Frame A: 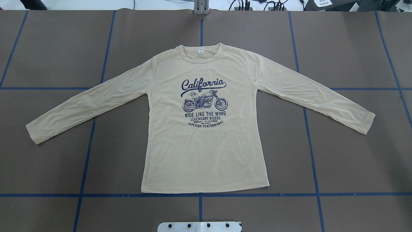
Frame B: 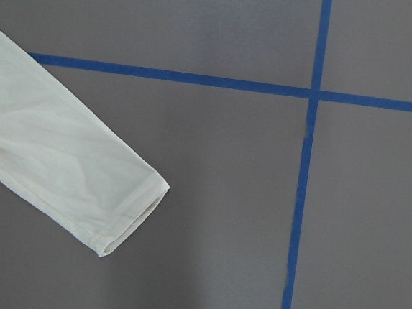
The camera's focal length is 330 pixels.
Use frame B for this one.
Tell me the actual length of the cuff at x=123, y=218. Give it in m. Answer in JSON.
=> {"answer_m": 0.098}
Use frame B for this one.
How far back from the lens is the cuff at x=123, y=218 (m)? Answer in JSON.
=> {"answer_m": 0.331}
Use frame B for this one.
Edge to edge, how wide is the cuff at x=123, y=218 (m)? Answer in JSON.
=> {"answer_m": 0.027}
